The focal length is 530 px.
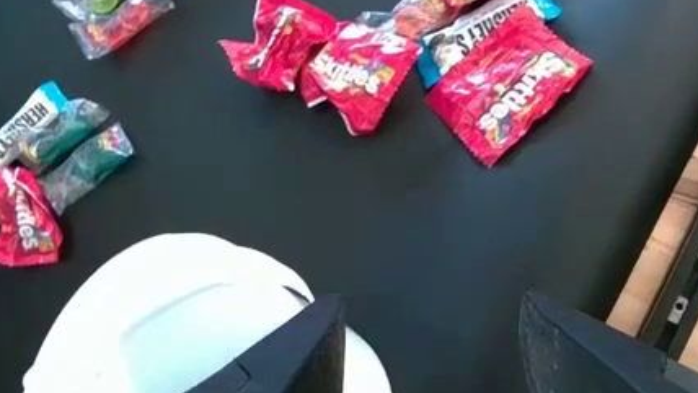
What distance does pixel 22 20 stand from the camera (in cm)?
46.6

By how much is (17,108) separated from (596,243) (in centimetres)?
44.0

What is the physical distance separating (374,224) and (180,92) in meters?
0.182

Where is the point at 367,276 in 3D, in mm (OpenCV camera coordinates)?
(12, 48, 316)

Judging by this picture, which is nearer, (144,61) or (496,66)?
(496,66)

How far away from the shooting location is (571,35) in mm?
315

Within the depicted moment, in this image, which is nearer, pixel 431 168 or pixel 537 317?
pixel 537 317

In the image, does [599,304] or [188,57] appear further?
[188,57]

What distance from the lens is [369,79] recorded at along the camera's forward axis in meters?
0.336

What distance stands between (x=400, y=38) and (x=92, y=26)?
0.821ft

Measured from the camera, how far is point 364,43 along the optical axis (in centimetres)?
35.1

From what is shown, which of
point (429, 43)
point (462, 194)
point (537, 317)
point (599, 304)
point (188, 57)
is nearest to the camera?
point (537, 317)

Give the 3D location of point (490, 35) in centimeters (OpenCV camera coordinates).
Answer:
(8.9, -10.1, 32.7)

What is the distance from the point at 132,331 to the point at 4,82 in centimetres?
30.2

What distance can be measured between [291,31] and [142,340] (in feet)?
0.713

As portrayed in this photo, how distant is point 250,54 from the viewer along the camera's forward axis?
37.1 centimetres

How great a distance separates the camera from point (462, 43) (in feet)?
1.093

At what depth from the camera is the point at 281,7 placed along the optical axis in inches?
14.86

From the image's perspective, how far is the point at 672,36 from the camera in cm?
29.2

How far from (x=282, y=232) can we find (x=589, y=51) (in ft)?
0.716

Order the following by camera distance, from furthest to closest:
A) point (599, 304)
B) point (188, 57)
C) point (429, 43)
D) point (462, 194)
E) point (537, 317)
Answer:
point (188, 57), point (429, 43), point (462, 194), point (599, 304), point (537, 317)

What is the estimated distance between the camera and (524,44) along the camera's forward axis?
314mm

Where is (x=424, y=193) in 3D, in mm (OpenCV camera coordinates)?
(47, -2, 320)
